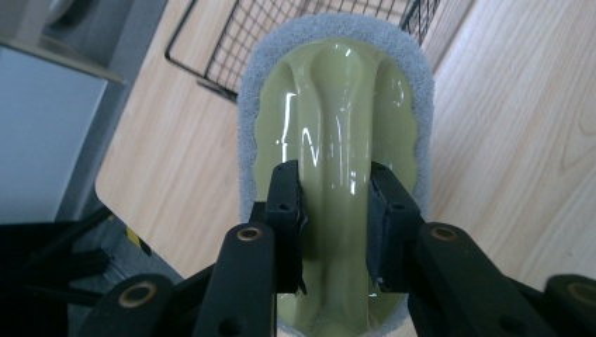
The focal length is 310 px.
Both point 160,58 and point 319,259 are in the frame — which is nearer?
point 319,259

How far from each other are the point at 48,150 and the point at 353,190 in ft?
4.80

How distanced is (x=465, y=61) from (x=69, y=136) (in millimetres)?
1419

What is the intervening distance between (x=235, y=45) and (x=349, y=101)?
12.13 inches

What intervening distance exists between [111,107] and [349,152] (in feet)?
4.81

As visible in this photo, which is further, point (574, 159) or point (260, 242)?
point (574, 159)

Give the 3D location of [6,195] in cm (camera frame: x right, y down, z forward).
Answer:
(-108.6, 10.1, 112.8)

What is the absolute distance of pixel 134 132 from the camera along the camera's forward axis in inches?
16.71

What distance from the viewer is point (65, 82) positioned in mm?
1113

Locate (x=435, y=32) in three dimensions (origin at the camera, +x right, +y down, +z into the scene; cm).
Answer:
(12.0, -11.9, 26.6)

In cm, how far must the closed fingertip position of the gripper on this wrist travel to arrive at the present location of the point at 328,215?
2.7

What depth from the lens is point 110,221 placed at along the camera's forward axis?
1.47 m

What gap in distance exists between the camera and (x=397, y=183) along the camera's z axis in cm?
8.7

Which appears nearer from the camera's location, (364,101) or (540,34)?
(364,101)

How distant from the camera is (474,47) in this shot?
252mm

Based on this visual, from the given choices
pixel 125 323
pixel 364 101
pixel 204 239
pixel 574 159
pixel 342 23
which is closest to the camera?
pixel 125 323

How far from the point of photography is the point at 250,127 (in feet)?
0.43

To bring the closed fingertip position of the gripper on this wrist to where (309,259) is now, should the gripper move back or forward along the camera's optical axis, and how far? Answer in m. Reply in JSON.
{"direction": "back", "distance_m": 0.025}

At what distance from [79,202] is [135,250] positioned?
31.8 centimetres

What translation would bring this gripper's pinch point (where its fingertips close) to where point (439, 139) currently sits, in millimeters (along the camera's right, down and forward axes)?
(111, -32, 146)

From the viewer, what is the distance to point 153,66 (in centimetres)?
41.3

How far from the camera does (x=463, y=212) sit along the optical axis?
248 millimetres

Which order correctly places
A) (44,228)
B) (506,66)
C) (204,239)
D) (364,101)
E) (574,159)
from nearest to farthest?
(364,101), (574,159), (506,66), (204,239), (44,228)

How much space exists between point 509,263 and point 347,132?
22.4 centimetres

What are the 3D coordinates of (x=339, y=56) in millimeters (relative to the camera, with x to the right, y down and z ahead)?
(12, -32, 86)

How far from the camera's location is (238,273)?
0.196 feet

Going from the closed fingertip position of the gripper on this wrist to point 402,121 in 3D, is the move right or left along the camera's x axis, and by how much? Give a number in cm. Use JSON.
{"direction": "right", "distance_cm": 2.4}
